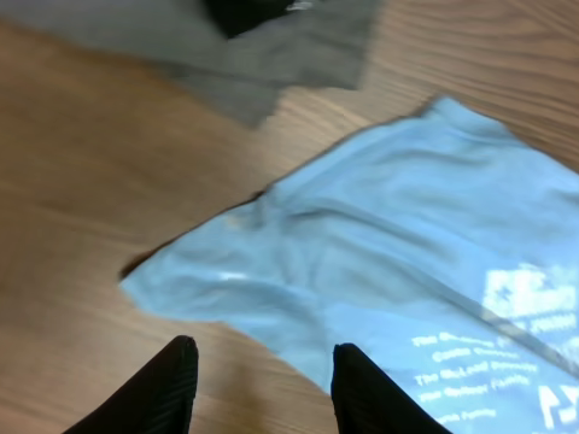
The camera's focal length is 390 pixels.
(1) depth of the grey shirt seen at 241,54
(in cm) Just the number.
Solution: 24.2
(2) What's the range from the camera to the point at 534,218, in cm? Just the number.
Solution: 35.2
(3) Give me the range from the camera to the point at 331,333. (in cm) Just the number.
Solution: 35.6
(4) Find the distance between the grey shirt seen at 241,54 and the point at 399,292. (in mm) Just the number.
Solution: 240
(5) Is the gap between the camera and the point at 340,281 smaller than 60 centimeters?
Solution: yes
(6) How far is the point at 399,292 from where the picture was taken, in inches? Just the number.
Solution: 14.0
